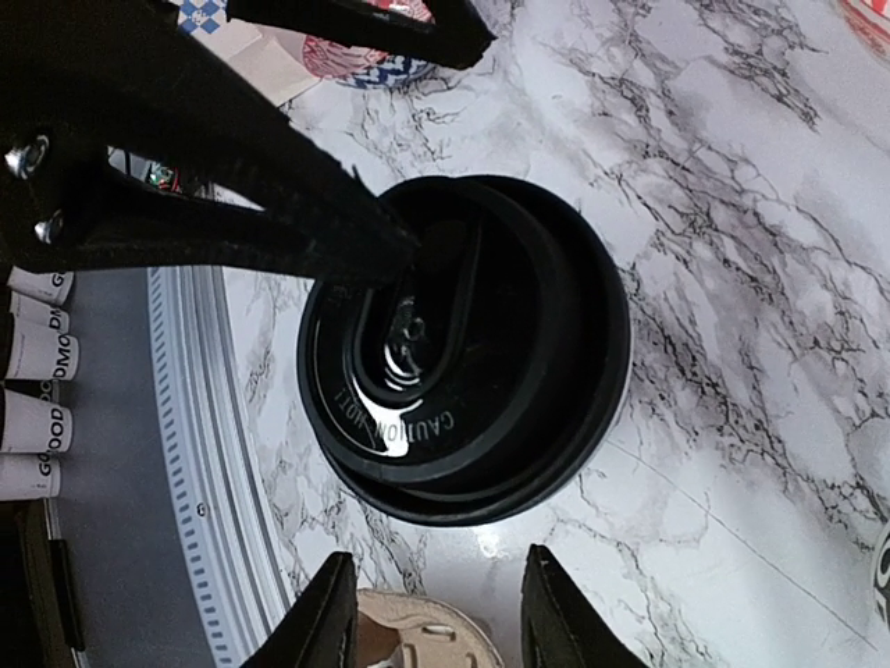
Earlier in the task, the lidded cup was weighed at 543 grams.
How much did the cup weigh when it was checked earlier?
It weighed 543 grams.
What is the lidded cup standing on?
It is standing on a white marble-patterned surface with dark veins.
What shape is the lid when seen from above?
The lid is round.
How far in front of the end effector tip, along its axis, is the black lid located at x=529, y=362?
Looks like 0.5 in.
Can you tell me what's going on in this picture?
A black gripper reaches over a lidded cup standing on a marble-patterned surface, with some white cups visible off to the left.
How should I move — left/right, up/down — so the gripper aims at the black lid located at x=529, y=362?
0.6 in right and 1.8 in up to line up with the black lid located at x=529, y=362.
